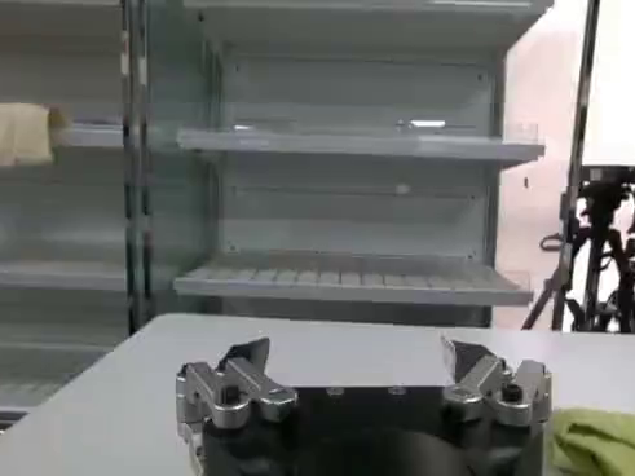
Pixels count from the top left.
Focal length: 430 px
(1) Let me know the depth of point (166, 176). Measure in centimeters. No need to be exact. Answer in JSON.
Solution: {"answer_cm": 106}
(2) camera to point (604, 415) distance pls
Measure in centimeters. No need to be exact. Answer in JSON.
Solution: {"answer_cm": 34}
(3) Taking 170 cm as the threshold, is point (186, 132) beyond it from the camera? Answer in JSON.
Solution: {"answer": false}
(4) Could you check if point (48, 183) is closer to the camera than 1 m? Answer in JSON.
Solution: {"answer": false}
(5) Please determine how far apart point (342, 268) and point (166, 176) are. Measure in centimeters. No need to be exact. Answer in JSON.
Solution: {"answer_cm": 54}
